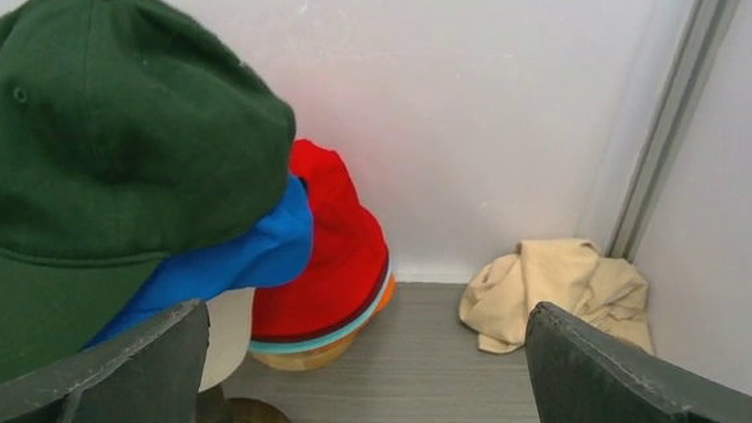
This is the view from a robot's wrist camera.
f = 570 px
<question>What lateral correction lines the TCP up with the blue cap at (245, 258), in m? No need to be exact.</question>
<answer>left: 0.07 metres</answer>
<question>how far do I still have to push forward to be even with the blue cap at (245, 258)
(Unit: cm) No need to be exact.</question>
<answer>12 centimetres</answer>
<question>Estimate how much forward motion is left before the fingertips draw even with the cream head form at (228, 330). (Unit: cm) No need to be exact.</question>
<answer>14 centimetres</answer>
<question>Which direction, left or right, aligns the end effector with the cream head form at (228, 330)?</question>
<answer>left</answer>
